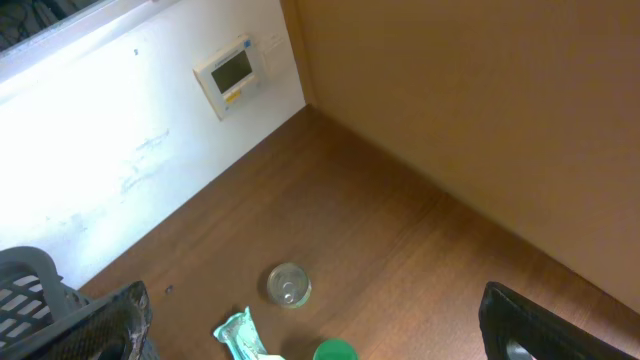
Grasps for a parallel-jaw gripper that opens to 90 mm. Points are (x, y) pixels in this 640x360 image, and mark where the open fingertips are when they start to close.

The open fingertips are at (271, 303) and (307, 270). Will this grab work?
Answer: Yes

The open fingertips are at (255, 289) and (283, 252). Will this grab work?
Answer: No

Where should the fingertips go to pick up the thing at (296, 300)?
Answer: [[270, 304], [310, 272]]

